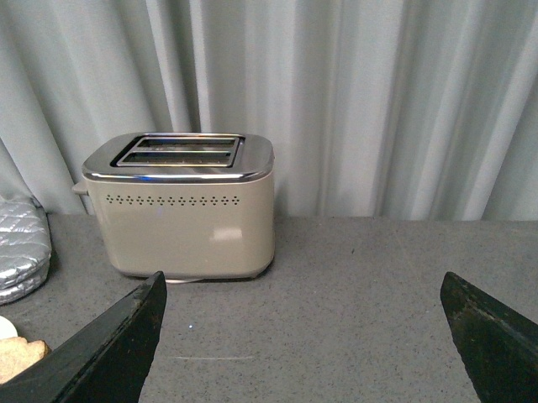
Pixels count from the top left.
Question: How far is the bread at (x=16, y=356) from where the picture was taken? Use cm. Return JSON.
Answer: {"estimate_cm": 37.1}

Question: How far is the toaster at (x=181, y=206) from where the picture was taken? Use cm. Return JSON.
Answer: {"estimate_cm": 42.1}

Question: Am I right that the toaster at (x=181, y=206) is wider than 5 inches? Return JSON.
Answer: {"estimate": true}

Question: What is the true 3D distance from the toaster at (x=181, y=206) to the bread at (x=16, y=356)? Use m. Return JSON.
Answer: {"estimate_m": 0.245}

